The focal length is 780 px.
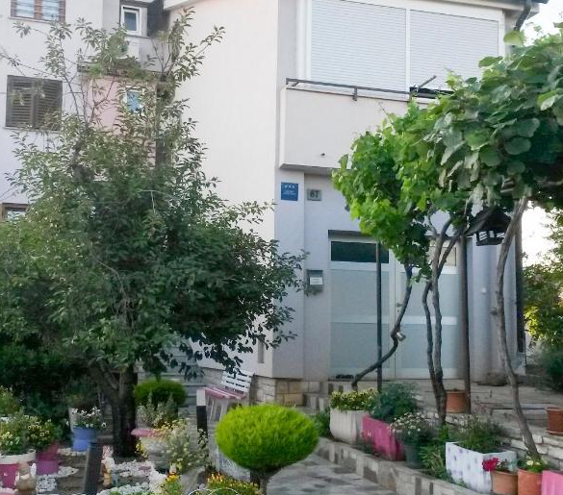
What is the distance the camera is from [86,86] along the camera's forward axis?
31.7 feet

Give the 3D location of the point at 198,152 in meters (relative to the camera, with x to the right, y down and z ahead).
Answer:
(-0.99, -1.14, 9.53)

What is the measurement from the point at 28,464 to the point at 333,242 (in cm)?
637

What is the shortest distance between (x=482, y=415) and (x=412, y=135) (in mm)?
3075

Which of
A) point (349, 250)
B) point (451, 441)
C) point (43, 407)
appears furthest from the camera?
point (349, 250)

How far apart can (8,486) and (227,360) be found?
2937 millimetres

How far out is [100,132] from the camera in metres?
8.83

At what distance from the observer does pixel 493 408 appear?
8.51m

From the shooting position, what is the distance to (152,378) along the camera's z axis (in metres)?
13.1

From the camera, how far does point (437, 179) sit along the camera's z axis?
22.4 ft

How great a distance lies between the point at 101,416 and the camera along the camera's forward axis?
10.3m

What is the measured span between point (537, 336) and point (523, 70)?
963 centimetres

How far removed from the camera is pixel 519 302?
43.6ft

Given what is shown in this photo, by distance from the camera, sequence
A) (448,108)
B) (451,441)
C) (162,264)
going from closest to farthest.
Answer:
1. (448,108)
2. (451,441)
3. (162,264)

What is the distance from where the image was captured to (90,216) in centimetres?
856

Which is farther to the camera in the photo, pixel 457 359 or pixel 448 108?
pixel 457 359

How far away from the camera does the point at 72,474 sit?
8.66 metres

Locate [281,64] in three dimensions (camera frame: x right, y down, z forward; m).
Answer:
(0.01, -2.91, 12.59)

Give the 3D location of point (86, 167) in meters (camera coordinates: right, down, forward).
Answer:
(-2.11, -0.86, 8.63)

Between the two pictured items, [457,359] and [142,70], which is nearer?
[142,70]

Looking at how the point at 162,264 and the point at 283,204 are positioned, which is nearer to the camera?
the point at 162,264

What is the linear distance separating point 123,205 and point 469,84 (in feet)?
14.5

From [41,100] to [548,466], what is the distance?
13613mm
